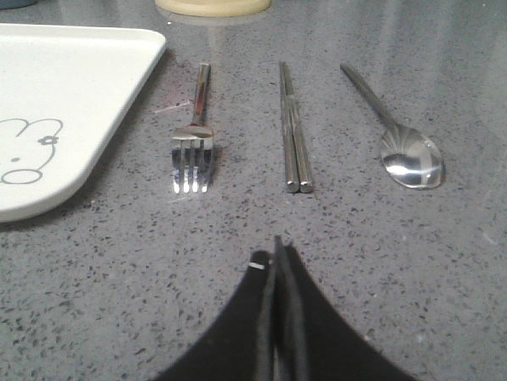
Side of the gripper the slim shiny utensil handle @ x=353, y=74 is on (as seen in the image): right
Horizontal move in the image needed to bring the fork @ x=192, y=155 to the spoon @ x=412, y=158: right.
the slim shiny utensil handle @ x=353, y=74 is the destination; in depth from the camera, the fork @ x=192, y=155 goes farther
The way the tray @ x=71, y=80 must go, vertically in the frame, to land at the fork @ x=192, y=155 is down.
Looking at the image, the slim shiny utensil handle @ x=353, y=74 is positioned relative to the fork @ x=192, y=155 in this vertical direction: up.
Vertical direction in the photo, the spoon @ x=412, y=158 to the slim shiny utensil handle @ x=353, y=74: up.
